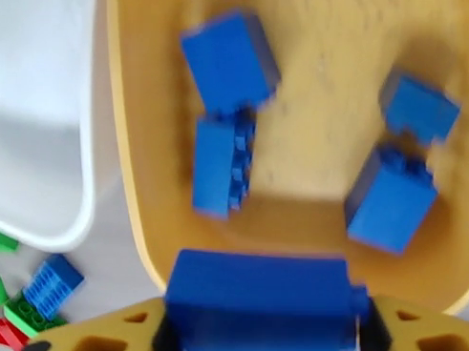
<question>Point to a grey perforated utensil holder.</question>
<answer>no grey perforated utensil holder in this image</answer>
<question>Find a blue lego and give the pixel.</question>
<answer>(263,320)</answer>
